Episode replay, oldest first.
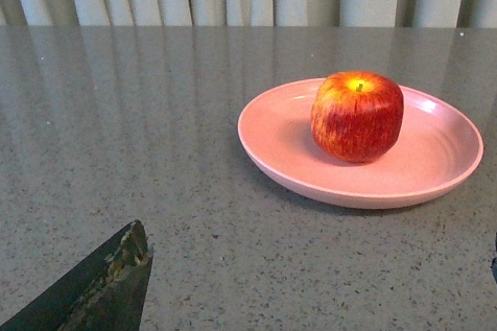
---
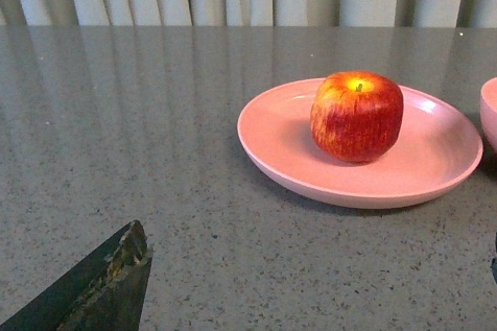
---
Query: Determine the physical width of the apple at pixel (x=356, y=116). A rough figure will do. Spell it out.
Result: Seven centimetres
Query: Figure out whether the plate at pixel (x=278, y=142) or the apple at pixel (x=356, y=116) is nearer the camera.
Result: The apple
